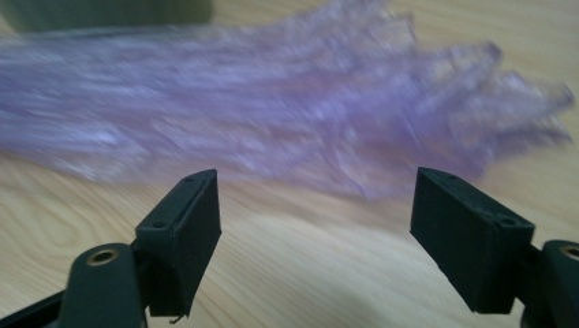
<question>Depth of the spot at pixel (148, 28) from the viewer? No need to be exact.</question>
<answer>10 in</answer>
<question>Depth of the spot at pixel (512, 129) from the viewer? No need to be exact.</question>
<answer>7 in</answer>
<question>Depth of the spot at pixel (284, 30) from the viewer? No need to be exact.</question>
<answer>10 in</answer>
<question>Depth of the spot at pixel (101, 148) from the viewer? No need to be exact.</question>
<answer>7 in</answer>
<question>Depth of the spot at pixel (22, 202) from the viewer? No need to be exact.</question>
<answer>6 in</answer>
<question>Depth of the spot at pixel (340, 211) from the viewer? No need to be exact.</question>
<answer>6 in</answer>
